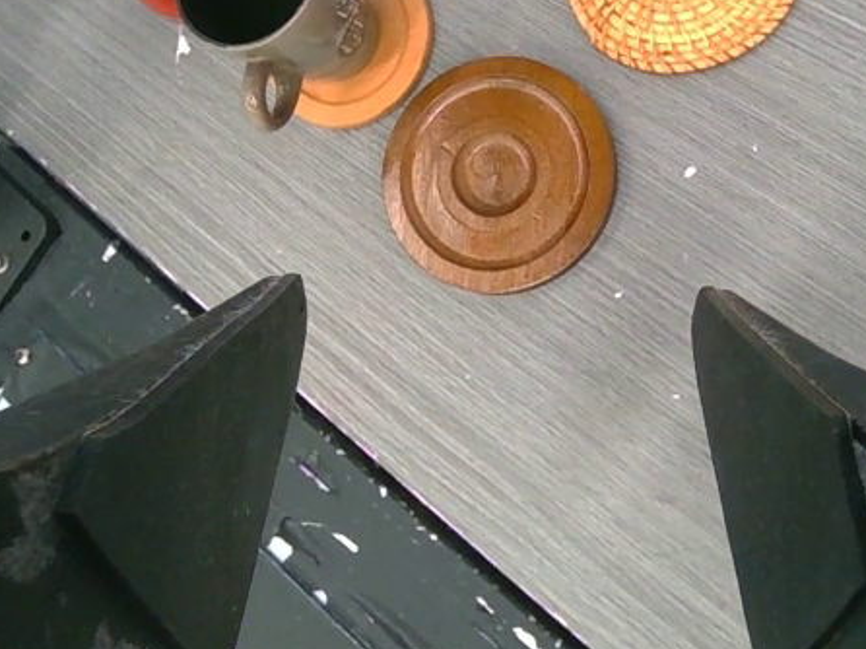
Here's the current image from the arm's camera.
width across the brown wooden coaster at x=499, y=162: 11.0cm
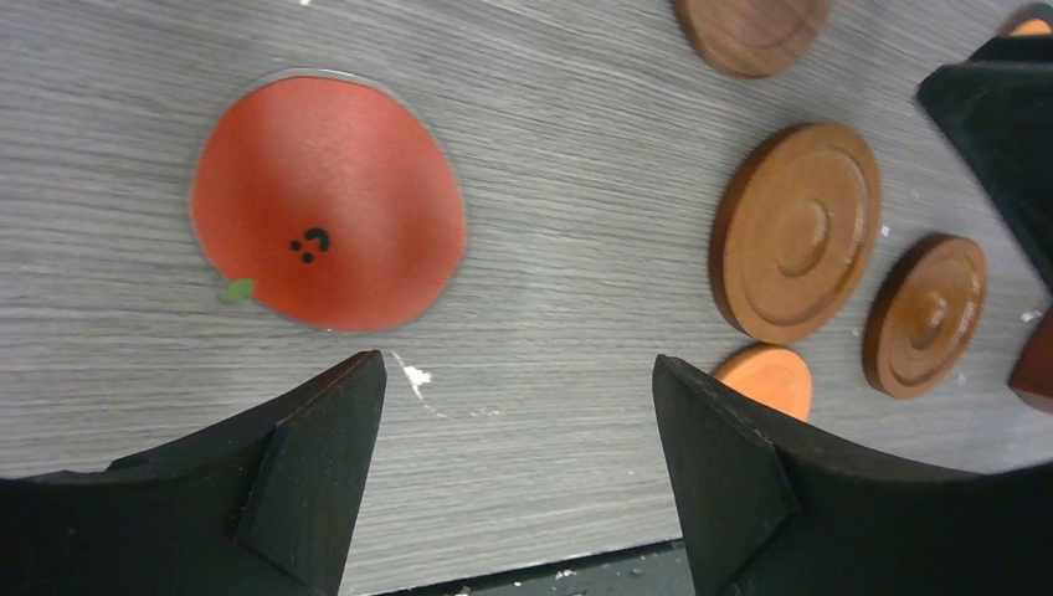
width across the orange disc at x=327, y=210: 8.5cm
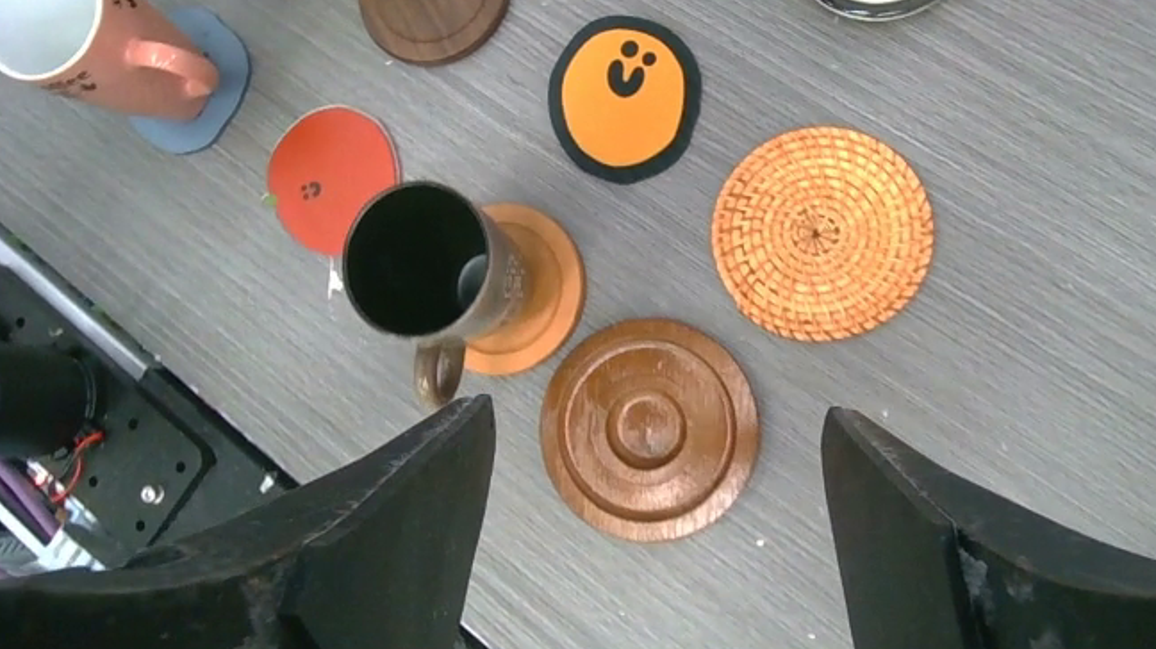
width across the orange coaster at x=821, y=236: 10.6cm
